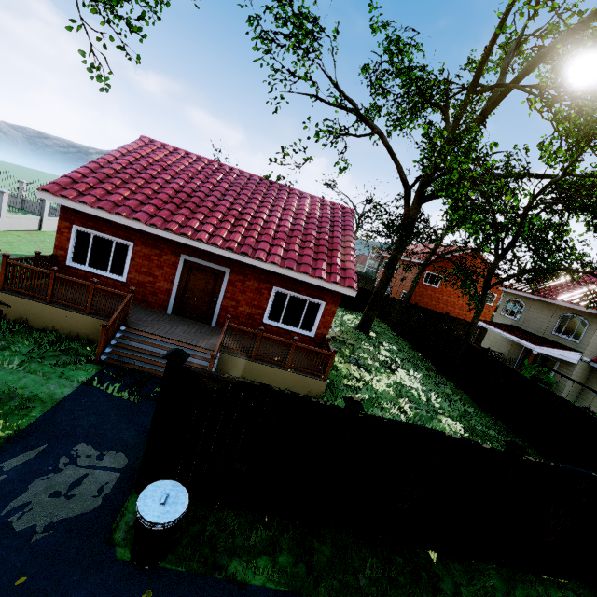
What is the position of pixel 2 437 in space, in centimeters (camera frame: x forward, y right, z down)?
(518, -514, 240)

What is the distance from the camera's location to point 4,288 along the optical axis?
8.54m

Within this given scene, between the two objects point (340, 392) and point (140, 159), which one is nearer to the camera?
point (340, 392)

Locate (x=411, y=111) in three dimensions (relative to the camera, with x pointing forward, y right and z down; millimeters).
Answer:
(20469, 7772, -12825)

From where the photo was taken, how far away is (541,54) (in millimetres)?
14656

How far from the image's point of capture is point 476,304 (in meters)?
14.1

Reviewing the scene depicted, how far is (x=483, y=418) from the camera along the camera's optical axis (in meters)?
12.4

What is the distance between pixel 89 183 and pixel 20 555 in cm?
1003

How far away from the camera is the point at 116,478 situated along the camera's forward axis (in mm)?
5105

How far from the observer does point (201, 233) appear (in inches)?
388

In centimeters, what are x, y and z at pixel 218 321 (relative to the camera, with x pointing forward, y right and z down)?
(1099, -294, 84)

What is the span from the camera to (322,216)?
13461 millimetres

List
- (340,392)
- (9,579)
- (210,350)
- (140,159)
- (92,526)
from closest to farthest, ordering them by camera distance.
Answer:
(9,579) → (92,526) → (210,350) → (340,392) → (140,159)

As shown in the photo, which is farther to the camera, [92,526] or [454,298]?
[454,298]

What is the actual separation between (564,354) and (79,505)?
2411 cm

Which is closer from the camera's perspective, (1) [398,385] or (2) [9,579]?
(2) [9,579]

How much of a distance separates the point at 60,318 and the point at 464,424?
1439cm

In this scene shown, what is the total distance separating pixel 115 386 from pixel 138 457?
2.35 m

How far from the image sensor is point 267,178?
14234 millimetres

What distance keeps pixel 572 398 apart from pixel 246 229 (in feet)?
74.7

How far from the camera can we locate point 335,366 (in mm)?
12812

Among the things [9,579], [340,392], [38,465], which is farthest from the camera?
[340,392]

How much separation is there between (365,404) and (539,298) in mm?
19414
